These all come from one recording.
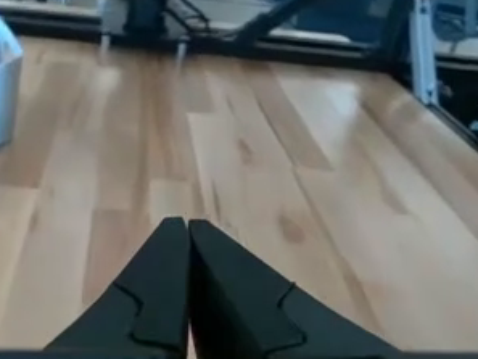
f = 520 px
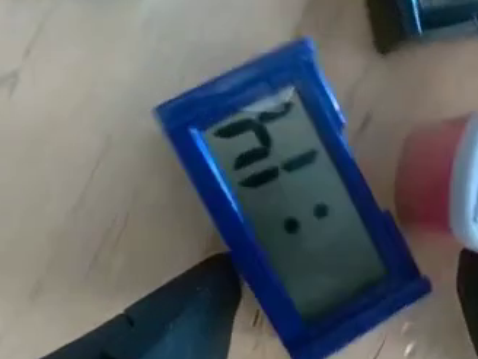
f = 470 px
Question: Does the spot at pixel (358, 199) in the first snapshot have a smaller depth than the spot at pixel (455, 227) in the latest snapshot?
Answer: No.

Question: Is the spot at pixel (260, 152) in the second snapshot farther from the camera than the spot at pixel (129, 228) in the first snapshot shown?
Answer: No.

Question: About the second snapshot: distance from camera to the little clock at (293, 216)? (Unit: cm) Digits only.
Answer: 9.4

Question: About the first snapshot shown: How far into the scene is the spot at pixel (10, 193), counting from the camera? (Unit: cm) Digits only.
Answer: 33.3

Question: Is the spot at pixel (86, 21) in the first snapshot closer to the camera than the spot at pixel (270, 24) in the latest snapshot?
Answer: No.

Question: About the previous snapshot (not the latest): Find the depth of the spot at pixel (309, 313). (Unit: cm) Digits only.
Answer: 7.1

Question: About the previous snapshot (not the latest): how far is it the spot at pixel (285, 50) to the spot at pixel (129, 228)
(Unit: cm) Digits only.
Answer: 40.9

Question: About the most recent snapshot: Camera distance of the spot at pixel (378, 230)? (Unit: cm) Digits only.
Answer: 9.4

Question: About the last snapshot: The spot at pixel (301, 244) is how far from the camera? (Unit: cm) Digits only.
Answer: 9.4

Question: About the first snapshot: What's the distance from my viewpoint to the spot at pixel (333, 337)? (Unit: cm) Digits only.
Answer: 6.4

